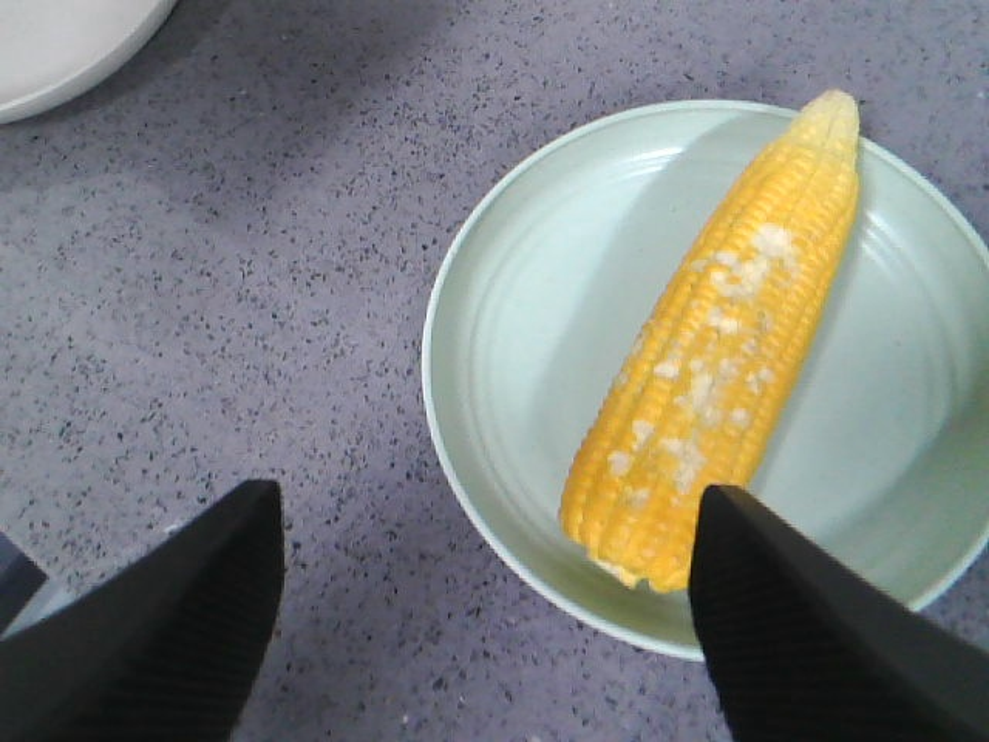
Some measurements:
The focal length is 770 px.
[request] Is the white plate located at (62,47) positioned to the left or right of the gripper in this frame?
[reply] Left for the white plate located at (62,47).
[request] Camera distance of the white plate located at (62,47) (centimetres)?
[reply] Its depth is about 34.0 centimetres.
[request] Does the extended centerline of the gripper come within 3 centimetres of the green plate located at (495,308)?
[reply] yep
[request] Does pointing the jaws straight at the white plate located at (62,47) require an upward or a downward shift in the gripper camera image?
[reply] Looks like up.
[request] Measured only along the gripper's pointing direction, how far away from the fingertips is the green plate located at (495,308) (centimetres)?
[reply] I'd say 16.3 centimetres.
